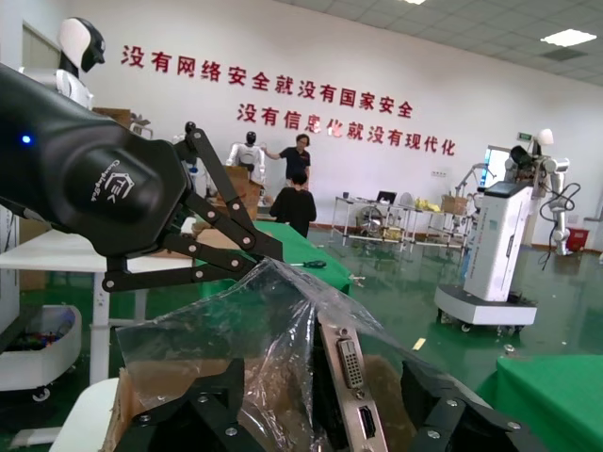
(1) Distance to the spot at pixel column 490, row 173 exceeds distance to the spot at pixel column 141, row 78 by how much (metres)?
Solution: 1.07 metres
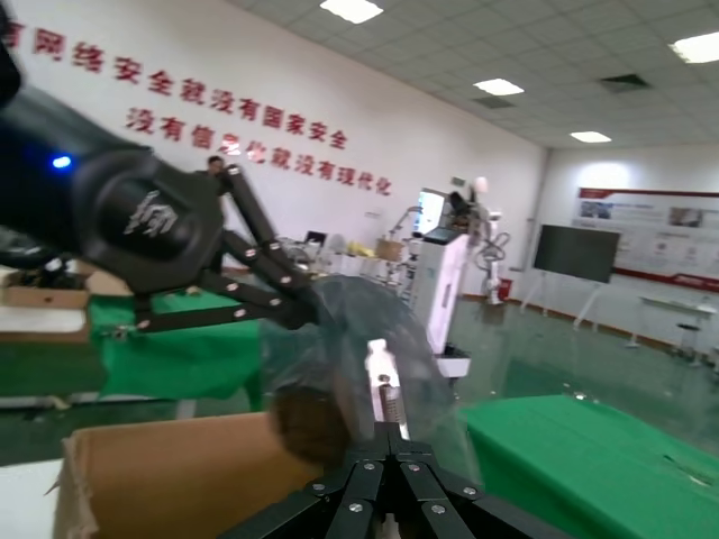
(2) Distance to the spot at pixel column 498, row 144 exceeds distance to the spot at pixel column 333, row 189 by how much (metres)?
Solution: 1.20 metres
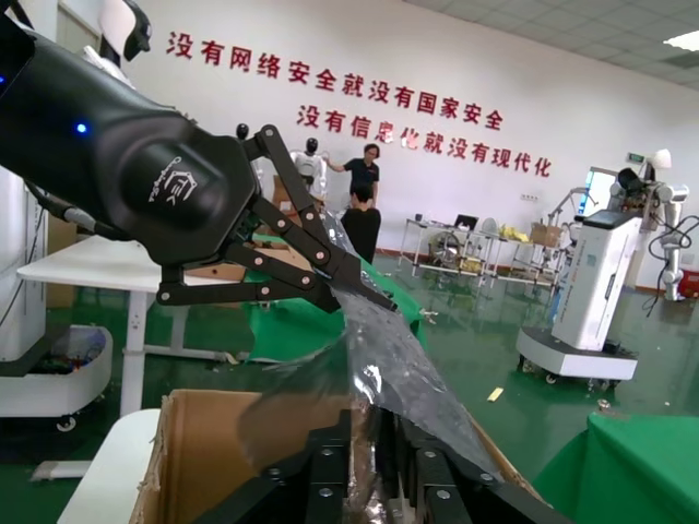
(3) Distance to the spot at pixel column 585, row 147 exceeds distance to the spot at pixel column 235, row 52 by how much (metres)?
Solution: 0.95 metres
